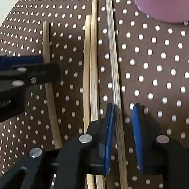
* **straight-line distance the spot at [160, 115] to the metal chopstick @ [114, 59]:** 0.058 m.
* **range the spot at [41, 13] to the spot at [80, 45]:** 0.081 m.
* **the spot at [26, 7] ↔ the spot at [31, 12] distance:** 0.022 m.
* **nearer of the spot at [94, 146] and the spot at [31, 12]:** The spot at [94, 146].
* **range the spot at [94, 146] to the spot at [114, 115]:** 0.038 m.
